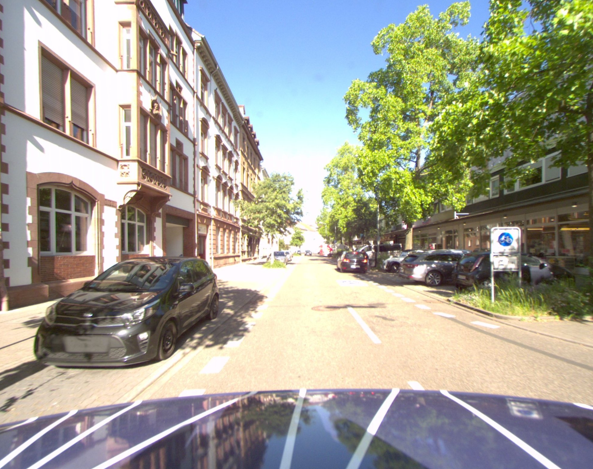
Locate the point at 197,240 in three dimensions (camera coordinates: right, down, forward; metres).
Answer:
(-6.75, 0.43, 18.90)

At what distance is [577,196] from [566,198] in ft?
1.44

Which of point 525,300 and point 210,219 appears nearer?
point 525,300

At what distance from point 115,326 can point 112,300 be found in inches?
28.7

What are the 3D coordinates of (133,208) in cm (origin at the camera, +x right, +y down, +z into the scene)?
(-736, -113, 1269)

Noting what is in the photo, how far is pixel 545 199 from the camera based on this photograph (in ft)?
50.4

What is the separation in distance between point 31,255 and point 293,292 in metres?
8.08

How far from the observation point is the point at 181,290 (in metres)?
4.90

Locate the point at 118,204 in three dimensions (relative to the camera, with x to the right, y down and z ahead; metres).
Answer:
(-7.08, -1.16, 11.23)

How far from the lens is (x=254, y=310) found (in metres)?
7.91

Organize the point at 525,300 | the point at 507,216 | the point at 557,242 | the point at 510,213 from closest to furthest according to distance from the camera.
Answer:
1. the point at 525,300
2. the point at 557,242
3. the point at 510,213
4. the point at 507,216

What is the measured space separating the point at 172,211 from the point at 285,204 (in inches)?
327

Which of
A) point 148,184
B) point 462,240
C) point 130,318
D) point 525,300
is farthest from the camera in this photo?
point 462,240

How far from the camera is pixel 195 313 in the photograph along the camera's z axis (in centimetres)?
526

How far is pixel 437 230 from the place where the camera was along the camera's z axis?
93.3 ft

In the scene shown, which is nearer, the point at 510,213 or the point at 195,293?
the point at 195,293

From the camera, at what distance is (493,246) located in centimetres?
699

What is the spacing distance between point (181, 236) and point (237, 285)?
26.0 ft

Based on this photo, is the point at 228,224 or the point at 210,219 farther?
the point at 228,224

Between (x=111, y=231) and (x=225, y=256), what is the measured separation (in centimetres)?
1393

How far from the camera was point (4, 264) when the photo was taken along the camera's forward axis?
7151mm

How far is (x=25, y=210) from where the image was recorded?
7730 mm

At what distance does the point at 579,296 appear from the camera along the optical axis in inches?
254
